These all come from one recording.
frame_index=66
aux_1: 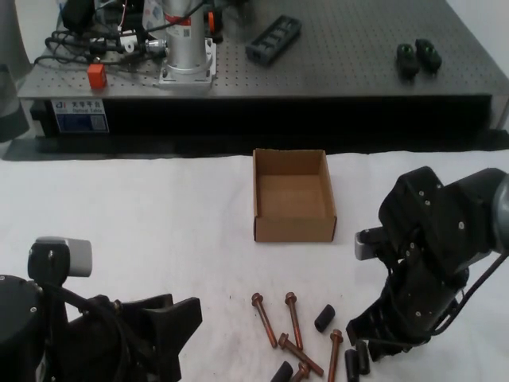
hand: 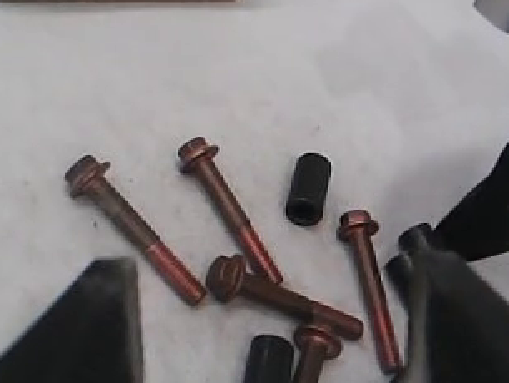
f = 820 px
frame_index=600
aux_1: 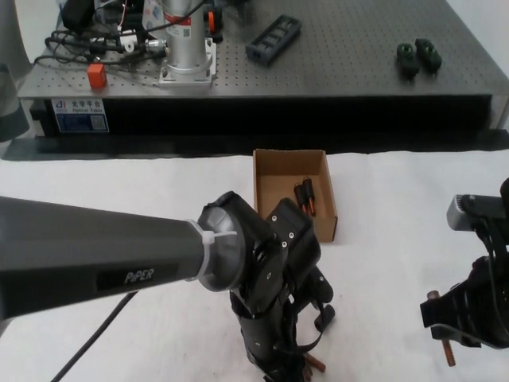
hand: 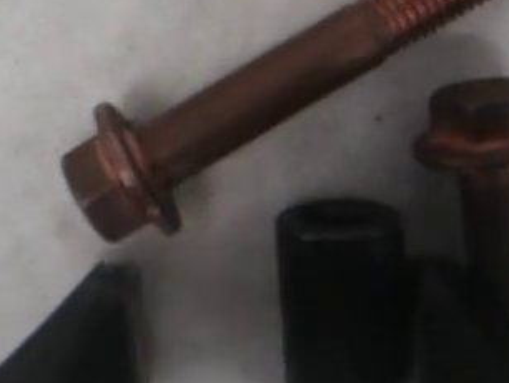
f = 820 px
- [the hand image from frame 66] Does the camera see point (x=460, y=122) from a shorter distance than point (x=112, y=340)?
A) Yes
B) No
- B
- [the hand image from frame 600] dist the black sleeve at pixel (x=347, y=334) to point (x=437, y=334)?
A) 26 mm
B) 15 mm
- B
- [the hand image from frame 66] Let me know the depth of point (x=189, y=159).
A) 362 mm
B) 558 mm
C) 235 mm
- A
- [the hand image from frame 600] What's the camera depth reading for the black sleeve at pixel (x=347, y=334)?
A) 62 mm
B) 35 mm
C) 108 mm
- C
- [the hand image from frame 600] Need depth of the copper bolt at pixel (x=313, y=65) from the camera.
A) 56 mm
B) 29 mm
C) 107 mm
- C
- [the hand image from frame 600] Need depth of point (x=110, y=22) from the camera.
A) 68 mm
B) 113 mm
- B
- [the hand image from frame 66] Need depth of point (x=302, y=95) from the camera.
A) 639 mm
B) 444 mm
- B
